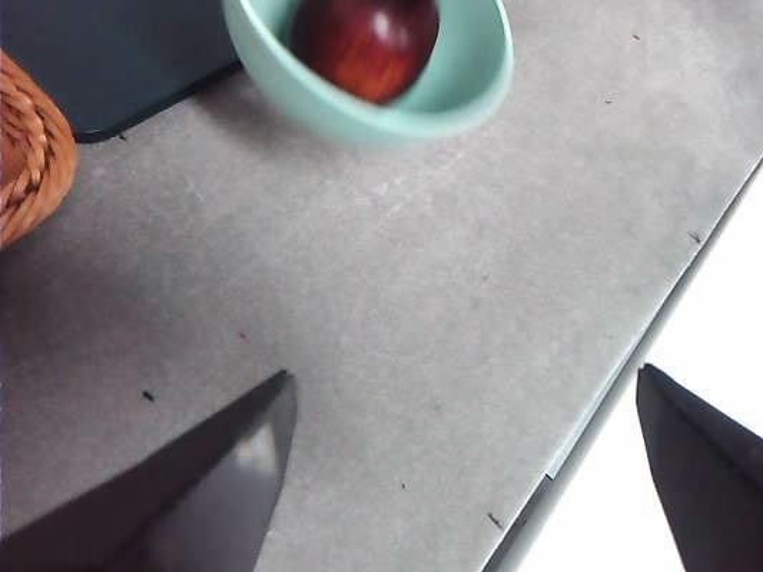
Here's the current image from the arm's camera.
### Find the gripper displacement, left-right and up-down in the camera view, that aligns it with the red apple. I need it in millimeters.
Left: 43 millimeters, then up: 60 millimeters

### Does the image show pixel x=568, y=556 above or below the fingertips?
Below

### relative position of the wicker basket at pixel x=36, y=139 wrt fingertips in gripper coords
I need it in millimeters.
Left: 153 millimeters, then up: 20 millimeters, then forward: 122 millimeters

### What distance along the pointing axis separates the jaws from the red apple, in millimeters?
181 millimeters

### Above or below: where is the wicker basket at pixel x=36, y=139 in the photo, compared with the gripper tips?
Above

